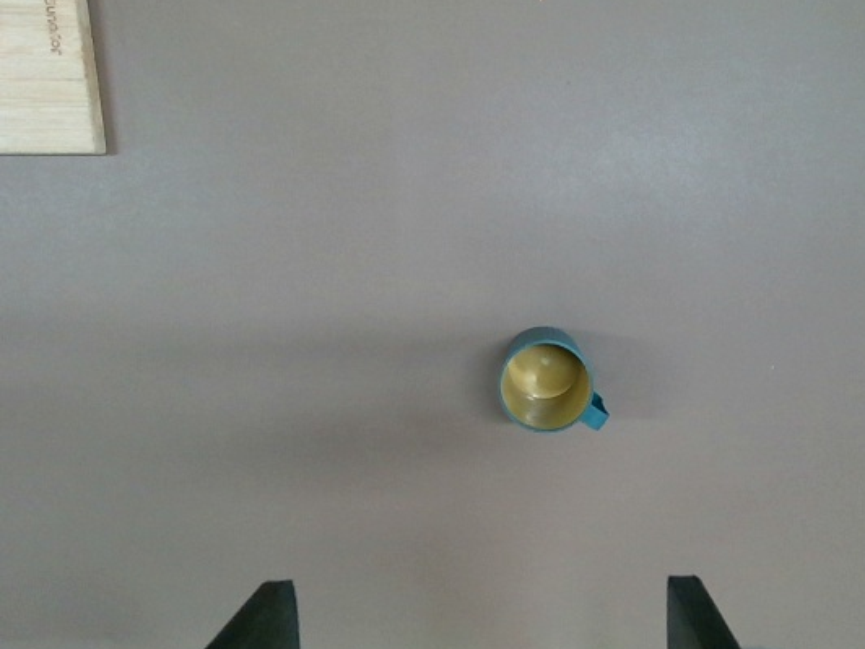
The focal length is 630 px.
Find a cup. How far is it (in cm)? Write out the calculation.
Location: (547, 394)
Edge pixels: (524, 332), (562, 427)
Size in pixels = sqrt((562 - 524)**2 + (427 - 332)**2) = 102 px
Actual size ~ 9.7 cm
Distance = focal length * actual size / size in pixels = 630 * 9.7 / 102 = 59.9 cm
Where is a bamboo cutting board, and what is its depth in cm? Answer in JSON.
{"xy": [49, 74], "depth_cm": 57.3}
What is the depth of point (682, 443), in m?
0.641
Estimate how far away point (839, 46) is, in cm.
55.8
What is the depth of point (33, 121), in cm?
58.2
